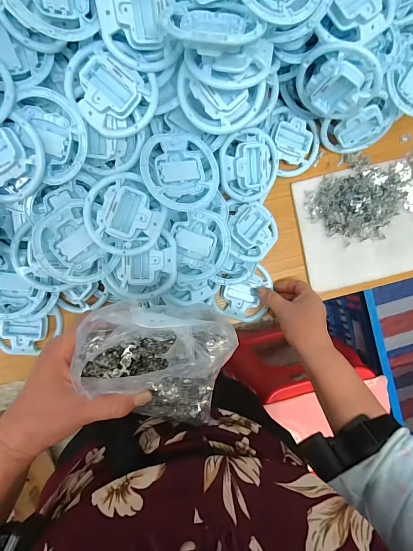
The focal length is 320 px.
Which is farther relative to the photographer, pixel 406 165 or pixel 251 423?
pixel 406 165

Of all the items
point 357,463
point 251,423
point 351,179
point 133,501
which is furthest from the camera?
point 351,179

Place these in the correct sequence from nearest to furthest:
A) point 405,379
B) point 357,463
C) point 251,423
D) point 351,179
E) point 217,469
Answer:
point 217,469 → point 357,463 → point 251,423 → point 351,179 → point 405,379

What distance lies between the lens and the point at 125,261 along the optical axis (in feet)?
1.368

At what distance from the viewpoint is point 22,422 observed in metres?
0.276

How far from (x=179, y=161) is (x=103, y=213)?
122mm

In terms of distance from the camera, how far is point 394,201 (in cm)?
52.2

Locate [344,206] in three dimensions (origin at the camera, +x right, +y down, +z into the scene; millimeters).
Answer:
(217, -109, 505)

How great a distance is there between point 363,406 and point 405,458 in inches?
2.29

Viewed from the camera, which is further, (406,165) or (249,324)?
(249,324)

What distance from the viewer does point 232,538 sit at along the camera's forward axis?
194mm

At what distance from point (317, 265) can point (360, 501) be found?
1.050 ft

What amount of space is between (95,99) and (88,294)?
25.9cm

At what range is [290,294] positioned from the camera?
1.674 feet

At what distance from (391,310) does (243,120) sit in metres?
1.208

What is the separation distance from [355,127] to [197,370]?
0.448 meters

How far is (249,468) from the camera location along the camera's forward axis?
27.1cm

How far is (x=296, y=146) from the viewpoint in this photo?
50.2 centimetres

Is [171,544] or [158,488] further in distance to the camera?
[158,488]

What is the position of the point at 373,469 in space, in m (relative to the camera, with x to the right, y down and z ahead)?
(0.167, 0.194, 0.320)

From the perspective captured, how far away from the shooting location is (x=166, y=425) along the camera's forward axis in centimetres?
37.8

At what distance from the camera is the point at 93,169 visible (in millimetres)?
419

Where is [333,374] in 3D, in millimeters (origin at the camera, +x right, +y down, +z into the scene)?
(152, 119, 384)
